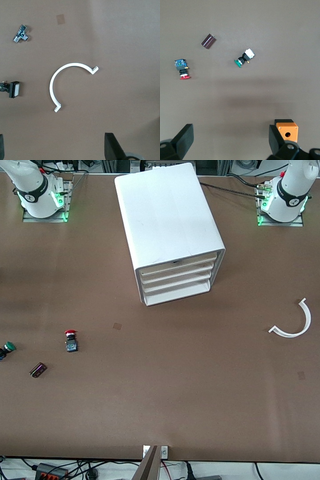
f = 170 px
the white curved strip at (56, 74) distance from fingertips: 40cm
